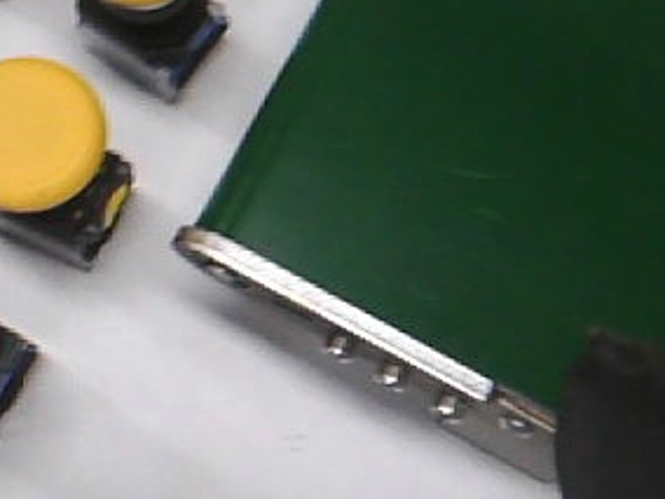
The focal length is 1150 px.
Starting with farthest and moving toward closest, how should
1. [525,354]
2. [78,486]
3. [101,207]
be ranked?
[78,486] → [101,207] → [525,354]

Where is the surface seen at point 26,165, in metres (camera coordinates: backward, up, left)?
(-0.262, 0.019, 0.071)

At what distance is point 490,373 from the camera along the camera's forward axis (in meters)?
0.268

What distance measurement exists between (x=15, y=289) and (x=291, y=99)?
4.27 inches

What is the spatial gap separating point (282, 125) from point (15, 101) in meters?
0.064

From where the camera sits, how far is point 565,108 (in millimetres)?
286

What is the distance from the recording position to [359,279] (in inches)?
10.62

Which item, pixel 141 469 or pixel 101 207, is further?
pixel 141 469

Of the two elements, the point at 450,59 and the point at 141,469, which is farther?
the point at 141,469

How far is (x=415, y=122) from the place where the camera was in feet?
0.920

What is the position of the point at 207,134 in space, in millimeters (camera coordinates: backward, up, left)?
(-347, 35, 38)

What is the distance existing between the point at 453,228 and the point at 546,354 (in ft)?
0.118

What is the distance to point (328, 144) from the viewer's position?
27.7 cm

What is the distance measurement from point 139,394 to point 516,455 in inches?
4.14

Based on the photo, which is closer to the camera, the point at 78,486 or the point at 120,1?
the point at 120,1

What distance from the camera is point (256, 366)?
0.334 m

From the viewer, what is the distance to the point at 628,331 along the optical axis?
0.900 ft

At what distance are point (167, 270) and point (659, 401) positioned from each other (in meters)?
0.244

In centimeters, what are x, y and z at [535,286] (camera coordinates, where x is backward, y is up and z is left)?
(-27.4, -0.9, -4.7)

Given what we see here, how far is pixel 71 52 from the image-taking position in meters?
0.349

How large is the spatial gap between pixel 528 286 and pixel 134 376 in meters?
0.119

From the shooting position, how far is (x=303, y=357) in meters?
0.336

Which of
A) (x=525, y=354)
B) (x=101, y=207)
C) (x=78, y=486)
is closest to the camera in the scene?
(x=525, y=354)
